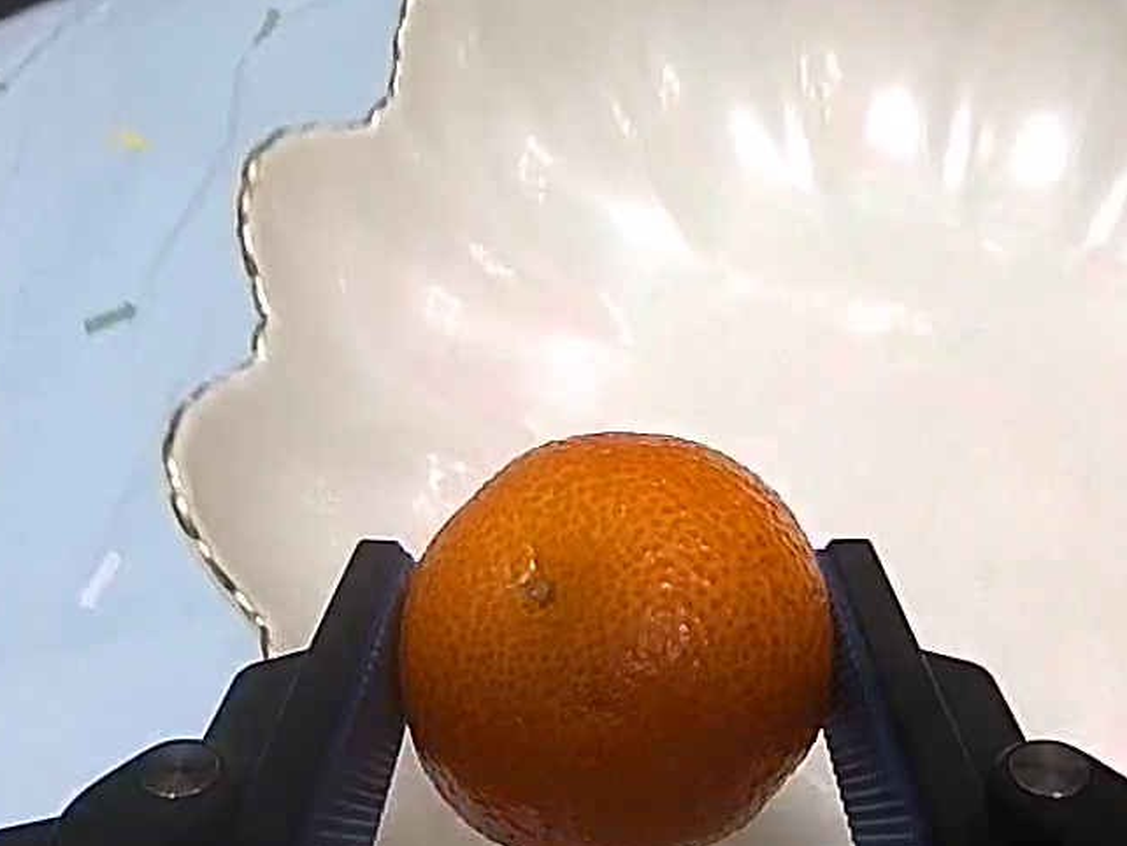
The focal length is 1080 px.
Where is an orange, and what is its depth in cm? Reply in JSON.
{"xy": [618, 623], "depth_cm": 9.3}
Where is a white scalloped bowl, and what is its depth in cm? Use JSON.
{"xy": [1047, 283], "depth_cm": 25.6}
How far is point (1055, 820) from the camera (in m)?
0.068
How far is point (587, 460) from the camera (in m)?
0.108
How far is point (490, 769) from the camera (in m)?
0.093
